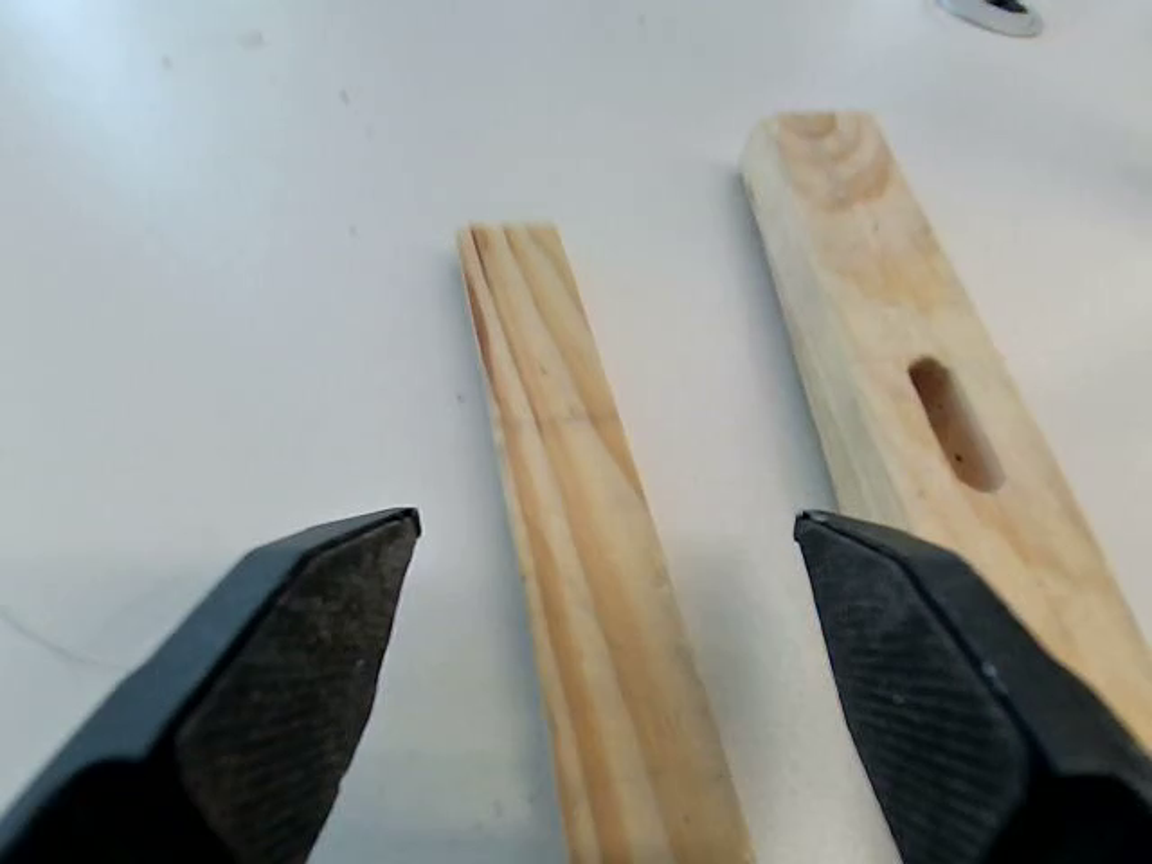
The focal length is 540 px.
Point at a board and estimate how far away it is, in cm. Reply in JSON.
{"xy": [638, 755], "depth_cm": 9.0}
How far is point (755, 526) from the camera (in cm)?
11.8
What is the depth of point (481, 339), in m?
0.122
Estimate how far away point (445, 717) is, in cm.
9.4
